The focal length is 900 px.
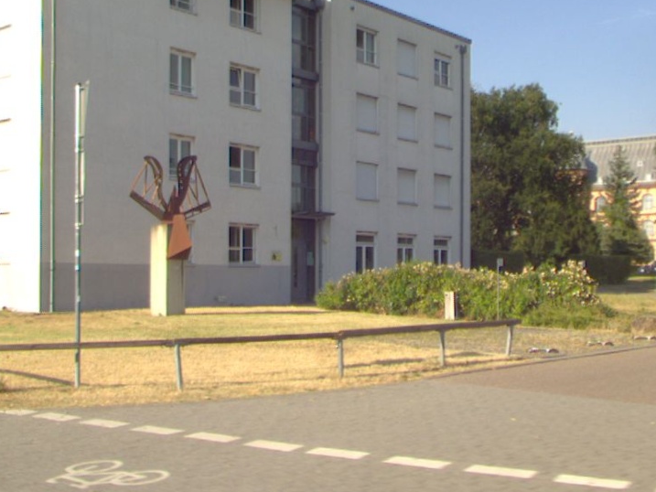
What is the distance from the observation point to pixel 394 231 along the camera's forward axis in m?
38.7

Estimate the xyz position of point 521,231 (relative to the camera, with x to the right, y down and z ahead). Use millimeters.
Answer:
(15876, -1097, 73870)

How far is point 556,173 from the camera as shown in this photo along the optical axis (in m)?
74.2

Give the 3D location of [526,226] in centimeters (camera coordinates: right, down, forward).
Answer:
(1651, -158, 7473)

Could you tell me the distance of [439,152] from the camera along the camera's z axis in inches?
1635

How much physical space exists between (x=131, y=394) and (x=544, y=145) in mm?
65892

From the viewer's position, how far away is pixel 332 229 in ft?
117

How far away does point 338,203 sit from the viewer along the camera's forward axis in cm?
3582

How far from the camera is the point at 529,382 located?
1292cm

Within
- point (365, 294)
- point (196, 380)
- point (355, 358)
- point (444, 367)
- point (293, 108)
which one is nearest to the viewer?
point (196, 380)

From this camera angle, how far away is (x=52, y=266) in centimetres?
2575

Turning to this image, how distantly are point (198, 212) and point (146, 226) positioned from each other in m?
2.22

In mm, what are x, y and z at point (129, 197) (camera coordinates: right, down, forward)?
(-6177, -1465, 27914)

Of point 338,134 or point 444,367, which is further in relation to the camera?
point 338,134

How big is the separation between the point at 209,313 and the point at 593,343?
1151 centimetres

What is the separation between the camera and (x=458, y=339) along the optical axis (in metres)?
20.8

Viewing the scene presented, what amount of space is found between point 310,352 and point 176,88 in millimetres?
16688

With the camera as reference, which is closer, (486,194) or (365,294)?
(365,294)

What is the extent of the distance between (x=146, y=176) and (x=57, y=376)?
1681 cm

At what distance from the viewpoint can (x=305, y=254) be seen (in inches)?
1393

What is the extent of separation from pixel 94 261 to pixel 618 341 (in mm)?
15081

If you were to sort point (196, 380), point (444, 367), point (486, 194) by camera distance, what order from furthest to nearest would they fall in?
point (486, 194), point (444, 367), point (196, 380)
